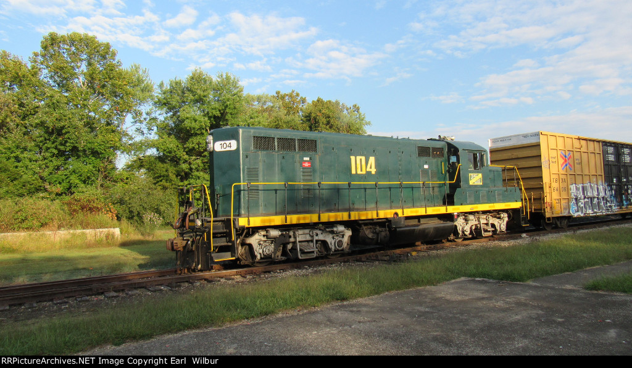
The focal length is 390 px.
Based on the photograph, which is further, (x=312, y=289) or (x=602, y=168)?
(x=602, y=168)

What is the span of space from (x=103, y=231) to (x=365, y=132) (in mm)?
27763

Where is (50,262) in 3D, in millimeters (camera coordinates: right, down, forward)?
(-8087, 2401, 11844)

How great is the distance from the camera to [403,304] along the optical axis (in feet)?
19.3

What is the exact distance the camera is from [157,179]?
2441 cm

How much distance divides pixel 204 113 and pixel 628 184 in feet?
76.9

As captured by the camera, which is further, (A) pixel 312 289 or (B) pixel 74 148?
(B) pixel 74 148

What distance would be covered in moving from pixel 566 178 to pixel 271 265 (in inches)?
547

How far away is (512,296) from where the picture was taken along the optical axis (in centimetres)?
612

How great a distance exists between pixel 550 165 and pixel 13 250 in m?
20.7

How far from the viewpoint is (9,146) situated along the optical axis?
1997 cm

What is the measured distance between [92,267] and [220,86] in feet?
53.4

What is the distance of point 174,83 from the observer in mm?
25172

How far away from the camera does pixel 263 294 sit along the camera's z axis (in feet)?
20.6

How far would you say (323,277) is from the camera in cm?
748

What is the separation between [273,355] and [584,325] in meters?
3.73

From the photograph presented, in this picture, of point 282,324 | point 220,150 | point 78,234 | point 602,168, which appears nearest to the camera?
point 282,324

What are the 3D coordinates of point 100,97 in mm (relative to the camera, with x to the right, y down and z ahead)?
(-14639, -5902, 26422)

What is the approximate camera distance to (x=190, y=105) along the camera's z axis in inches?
952

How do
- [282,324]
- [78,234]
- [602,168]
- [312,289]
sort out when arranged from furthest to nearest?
[602,168] > [78,234] > [312,289] > [282,324]

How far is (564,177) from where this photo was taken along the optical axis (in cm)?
1659

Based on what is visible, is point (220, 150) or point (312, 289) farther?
point (220, 150)

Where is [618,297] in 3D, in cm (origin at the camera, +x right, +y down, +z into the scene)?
(463, 174, 595)
